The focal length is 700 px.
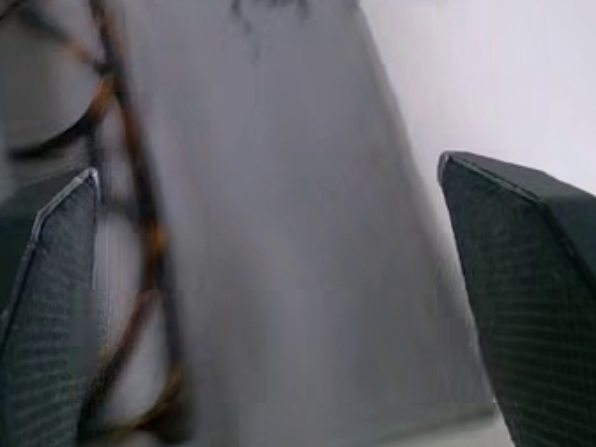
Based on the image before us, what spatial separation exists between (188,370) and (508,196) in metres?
0.105

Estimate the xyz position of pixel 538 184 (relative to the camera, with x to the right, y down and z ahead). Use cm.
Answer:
(2.8, -0.5, 8.7)

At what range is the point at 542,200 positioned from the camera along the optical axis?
0.081 m

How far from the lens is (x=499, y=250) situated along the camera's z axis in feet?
0.295

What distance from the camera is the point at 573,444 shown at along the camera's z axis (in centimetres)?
7.5

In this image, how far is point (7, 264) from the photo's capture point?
0.068 metres

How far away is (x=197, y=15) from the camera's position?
225mm

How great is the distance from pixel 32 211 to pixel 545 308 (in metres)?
0.056

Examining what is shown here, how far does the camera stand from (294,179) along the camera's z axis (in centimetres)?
21.3

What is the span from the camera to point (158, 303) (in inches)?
6.91

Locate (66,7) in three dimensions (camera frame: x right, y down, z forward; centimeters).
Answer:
(-6.7, -6.3, 19.2)

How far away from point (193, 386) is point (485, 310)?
0.298 ft

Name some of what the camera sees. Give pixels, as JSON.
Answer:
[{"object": "glasses", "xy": [138, 159]}, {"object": "case", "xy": [229, 165]}]

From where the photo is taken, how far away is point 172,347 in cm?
17.1
